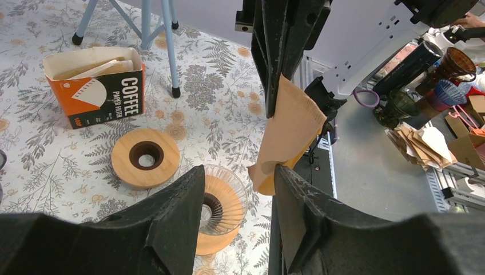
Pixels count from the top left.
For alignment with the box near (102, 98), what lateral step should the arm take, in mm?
left: 250
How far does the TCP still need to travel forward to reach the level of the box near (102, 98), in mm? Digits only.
253
